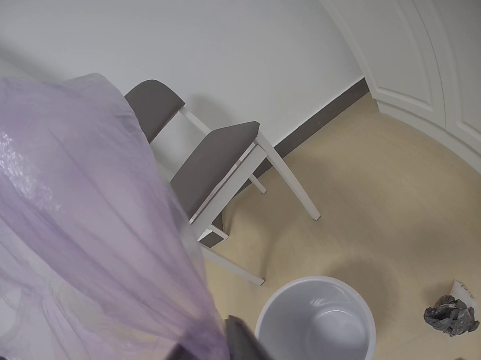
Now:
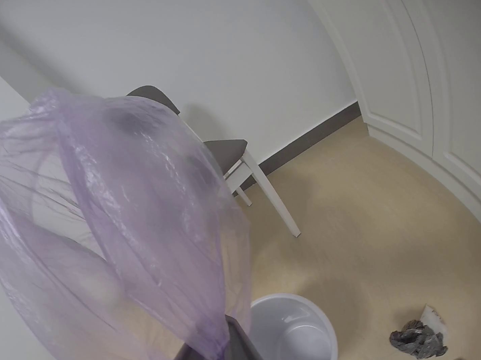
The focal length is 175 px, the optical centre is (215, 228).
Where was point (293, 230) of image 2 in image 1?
[313, 213]
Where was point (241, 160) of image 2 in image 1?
[254, 143]
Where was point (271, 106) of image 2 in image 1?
[277, 89]
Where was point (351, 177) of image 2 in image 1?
[367, 154]
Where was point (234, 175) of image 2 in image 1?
[247, 160]
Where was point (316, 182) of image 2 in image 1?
[331, 163]
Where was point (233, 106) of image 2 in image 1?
[238, 93]
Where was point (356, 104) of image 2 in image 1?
[363, 80]
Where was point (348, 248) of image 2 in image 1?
[371, 227]
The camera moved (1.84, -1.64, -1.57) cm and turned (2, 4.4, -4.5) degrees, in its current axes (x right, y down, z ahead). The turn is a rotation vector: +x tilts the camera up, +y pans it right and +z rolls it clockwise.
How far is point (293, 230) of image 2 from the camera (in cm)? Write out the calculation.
In image 1: (313, 213)
Lens distortion: too large to triangulate
Estimated depth ≈ 63.2 cm
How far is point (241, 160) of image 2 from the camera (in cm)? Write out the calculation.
In image 1: (254, 143)
Lens distortion: too large to triangulate
Estimated depth ≈ 44.6 cm
